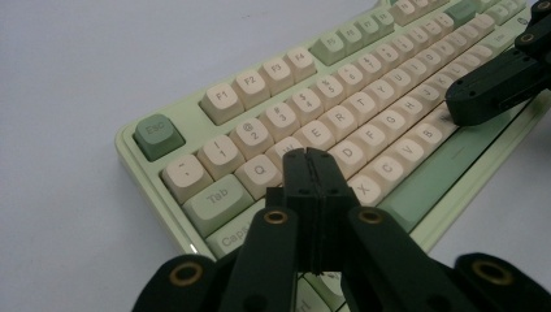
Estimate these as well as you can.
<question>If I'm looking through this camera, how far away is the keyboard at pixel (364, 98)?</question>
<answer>0.168 m</answer>
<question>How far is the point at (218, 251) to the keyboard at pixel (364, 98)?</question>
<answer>0.118 m</answer>
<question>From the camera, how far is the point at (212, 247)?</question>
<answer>0.118 m</answer>
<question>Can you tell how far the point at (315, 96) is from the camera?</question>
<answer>0.161 m</answer>
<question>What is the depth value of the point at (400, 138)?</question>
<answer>0.161 m</answer>
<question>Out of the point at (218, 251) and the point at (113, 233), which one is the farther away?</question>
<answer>the point at (113, 233)</answer>
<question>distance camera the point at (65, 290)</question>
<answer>0.128 m</answer>
